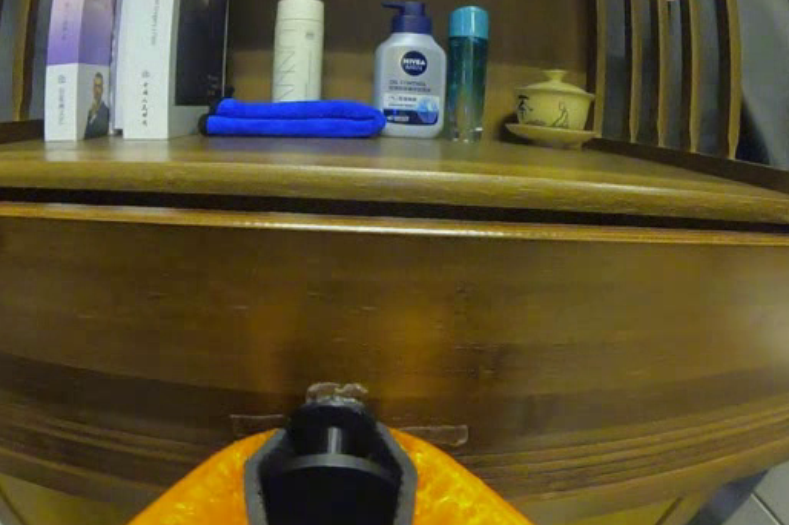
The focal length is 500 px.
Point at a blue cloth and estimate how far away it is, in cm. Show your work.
Location: (301, 117)
Opposite edges: (206, 117), (384, 119)
Size in the image = sqrt((384 - 206)^2 + (119 - 117)^2) = 178 px
Actual size ≈ 13.4 cm
Distance from the camera = focal length * actual size / size in the image = 500 * 13.4 / 178 = 37.6 cm
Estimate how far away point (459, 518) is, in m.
0.088
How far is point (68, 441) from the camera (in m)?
0.160
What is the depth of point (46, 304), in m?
0.144
